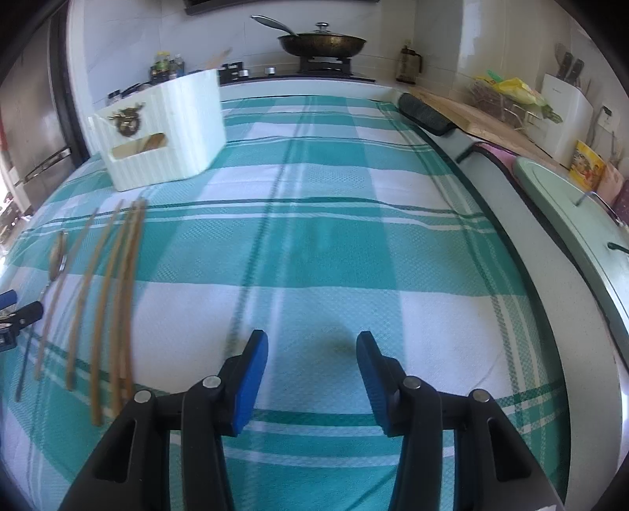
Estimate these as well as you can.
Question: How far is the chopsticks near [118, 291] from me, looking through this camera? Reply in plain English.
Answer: It's roughly 144 mm from the lens.

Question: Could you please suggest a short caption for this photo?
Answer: Robot gripper over a kitchen table

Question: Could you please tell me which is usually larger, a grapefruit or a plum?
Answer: A grapefruit

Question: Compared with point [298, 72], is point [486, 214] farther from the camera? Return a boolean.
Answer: false

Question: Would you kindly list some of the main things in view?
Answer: A checked tablecloth, wooden chopsticks, a spoon, a white holder, a pan on a stove and black and blue gripper jaws are in view.

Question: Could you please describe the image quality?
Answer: Slightly soft, with wide-angle distortion

